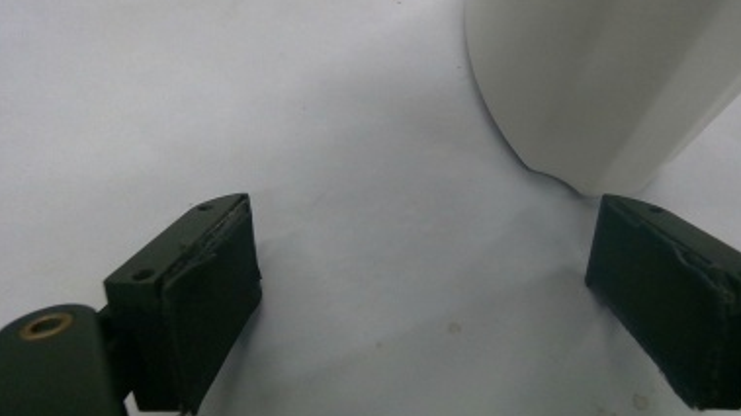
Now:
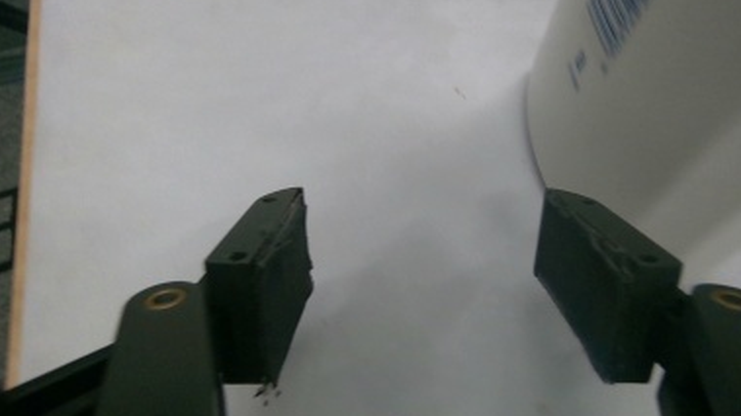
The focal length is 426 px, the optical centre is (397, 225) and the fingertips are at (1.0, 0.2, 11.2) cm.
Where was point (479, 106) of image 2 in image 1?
[417, 11]
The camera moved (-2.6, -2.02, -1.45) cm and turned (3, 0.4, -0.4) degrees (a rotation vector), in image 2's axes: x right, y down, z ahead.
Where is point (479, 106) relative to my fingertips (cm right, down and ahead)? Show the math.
Same point in image 1: (417, 11)
Lens distortion: small
With the camera's turn undone = (417, 11) rotated by (-3, -0.4, 0.4) degrees = (415, 38)
Parallax in y = 38 - 106 = -68 px
Pixels from centre = 38 - 225 = -187 px
Depth = (focal length × move down - pixels from centre × move ahead) / parallax = (426 × (-2.02) - (-187) × (-1.45)) / (-68) = (-860.52 - 271.15) / (-68) = -1131.67 / (-68) = 16.6 cm
Right of the camera = (x - centre x) × depth / focal length = (479 - 397) × 16.6 / 426 = 3.2 cm
Down from the camera = (y - centre y) × depth / focal length = (106 - 225) × 16.6 / 426 = -4.6 cm
Offset = (right, down, depth) - fingertips = (3.2, -4.6, 16.6) - (1.0, 0.2, 11.2) = (2.2, -4.8, 5.4) cm
Between the fingers? no
